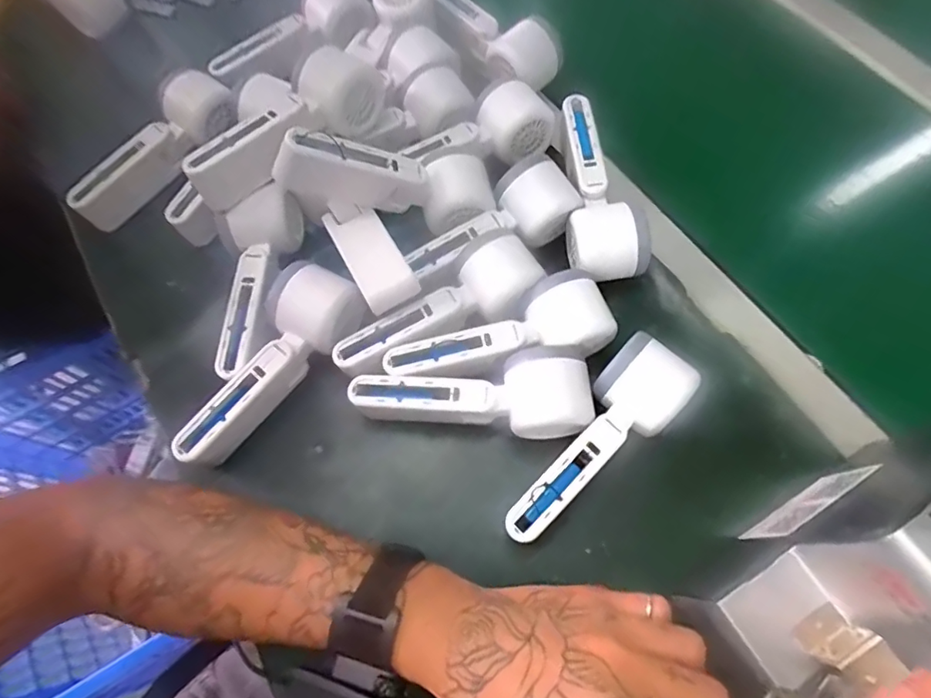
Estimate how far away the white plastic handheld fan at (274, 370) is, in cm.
38.4
